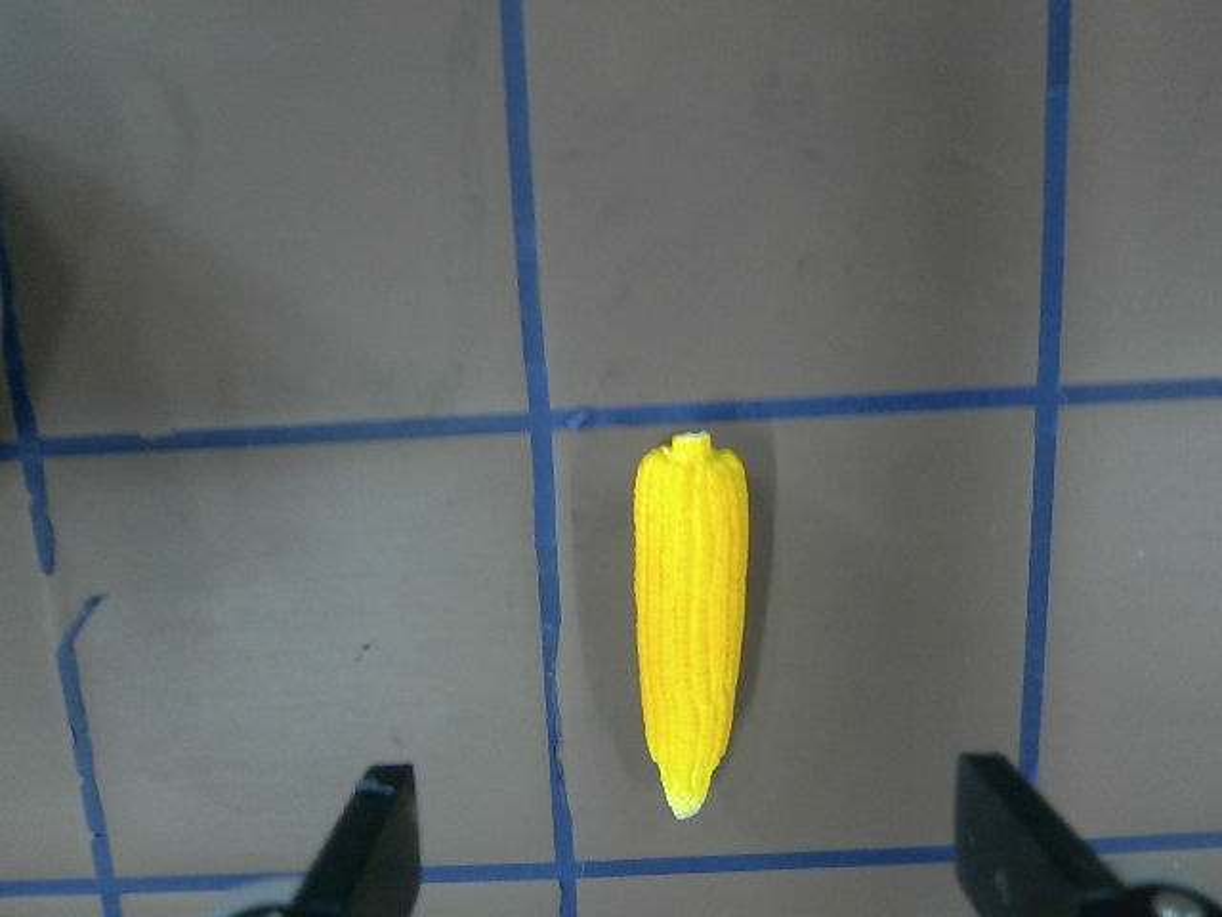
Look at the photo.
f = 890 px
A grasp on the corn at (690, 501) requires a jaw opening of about 4.8 cm.
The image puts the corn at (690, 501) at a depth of 37.8 cm.
